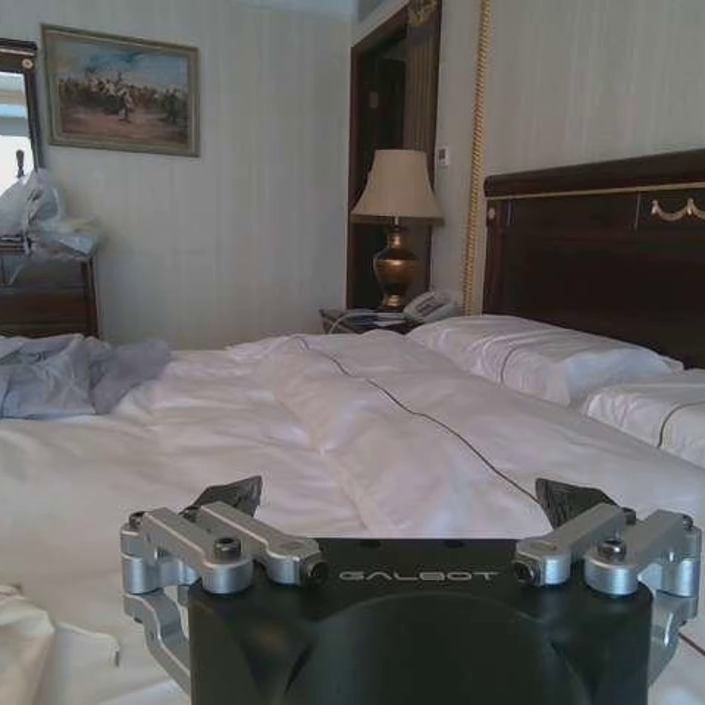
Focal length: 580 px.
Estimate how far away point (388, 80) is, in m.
3.619
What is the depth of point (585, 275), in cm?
183.0
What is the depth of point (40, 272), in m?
2.853
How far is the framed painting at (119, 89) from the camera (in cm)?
316.6
